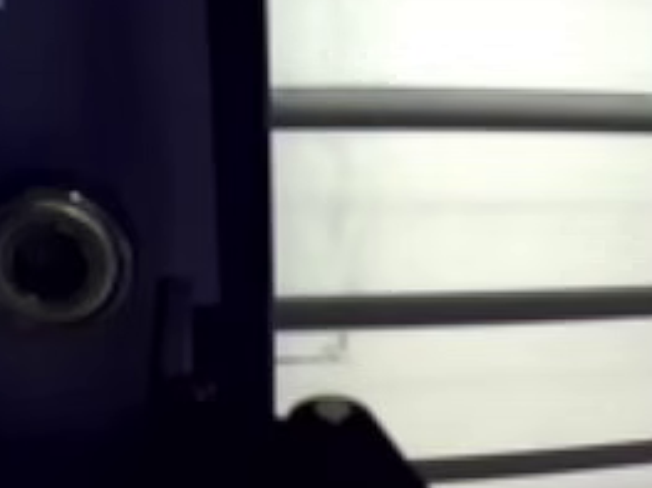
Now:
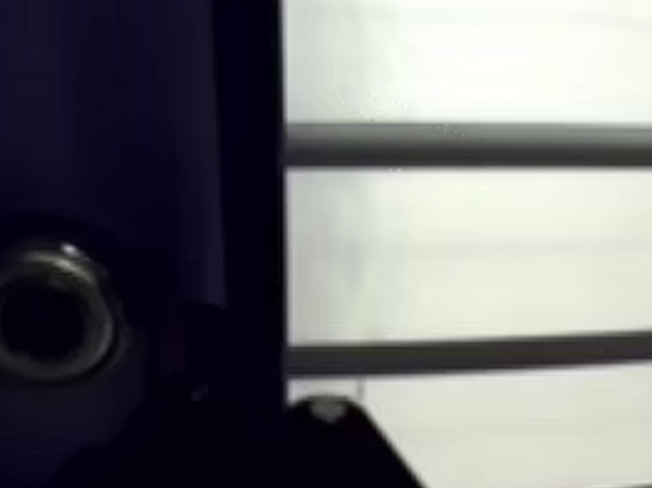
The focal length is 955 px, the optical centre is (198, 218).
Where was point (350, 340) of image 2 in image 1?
[332, 291]
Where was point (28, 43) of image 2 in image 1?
[43, 12]
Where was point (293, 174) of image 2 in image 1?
[279, 135]
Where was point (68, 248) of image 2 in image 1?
[74, 196]
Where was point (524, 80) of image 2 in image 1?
[490, 49]
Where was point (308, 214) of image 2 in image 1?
[292, 170]
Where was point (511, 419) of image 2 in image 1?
[488, 373]
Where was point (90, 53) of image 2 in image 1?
[98, 21]
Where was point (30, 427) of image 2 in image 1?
[39, 373]
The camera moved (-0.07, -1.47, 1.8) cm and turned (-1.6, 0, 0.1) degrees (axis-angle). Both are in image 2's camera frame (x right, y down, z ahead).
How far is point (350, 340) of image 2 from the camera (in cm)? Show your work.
Match in image 1: (332, 291)
Lens distortion: small
Without the rotation = (332, 291) rotated by (1.6, 0, -0.1) degrees = (332, 264)
Parallax in y = 264 - 340 = -76 px
Pixels from centre = 264 - 218 = 46 px
Depth = (focal length * move down - pixels from centre * move ahead) / parallax = (955 * (-1.47) - 46 * 1.8) / (-76) = (-1403.85 - 82.8) / (-76) = -1486.65 / (-76) = 19.6 cm
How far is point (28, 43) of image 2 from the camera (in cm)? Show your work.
Match in image 1: (43, 12)
Lens distortion: small
Without the rotation = (43, 12) rotated by (1.6, 0, -0.1) degrees = (42, -16)
Parallax in y = -16 - 43 = -59 px
Pixels from centre = -16 - 218 = -234 px
Depth = (focal length * move down - pixels from centre * move ahead) / parallax = (955 * (-1.47) - (-234) * 1.8) / (-59) = (-1403.85 - (-421.2)) / (-59) = -982.65 / (-59) = 16.7 cm
